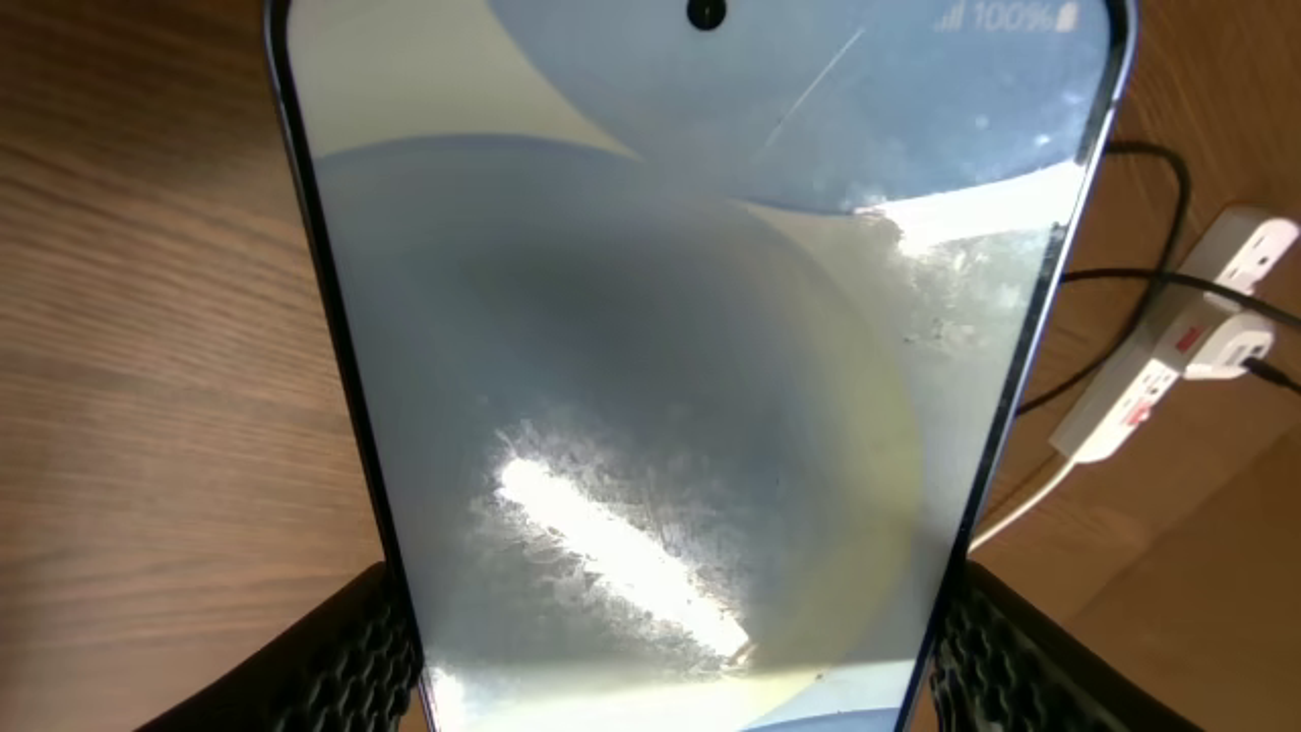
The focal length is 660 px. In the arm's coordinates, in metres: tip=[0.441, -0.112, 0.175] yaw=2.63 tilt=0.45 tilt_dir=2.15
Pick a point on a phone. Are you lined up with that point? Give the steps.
Phone: pixel (694, 216)
Where the gripper would land: (646, 601)
Gap right in the picture ~ 0.006 m
Gap up in the picture ~ 0.057 m
Picture right, in the arm's axes = (cos(yaw), sin(yaw)) = (cos(2.63), sin(2.63)) = (-0.872, 0.490)
Picture up, in the arm's axes = (-sin(yaw), cos(yaw)) = (-0.490, -0.872)
Move = gap right * picture right + gap up * picture up = 0.006 * (-0.872, 0.490) + 0.057 * (-0.490, -0.872) = (-0.033, -0.047) m
Goal = tip + move = (0.441, -0.112) + (-0.033, -0.047) = (0.408, -0.159) m
Distance to move = sqrt((-0.033)**2 + (-0.047)**2) = 0.057 m
Lined up (within 0.02 m)? 0.057 >= 0.02, so no
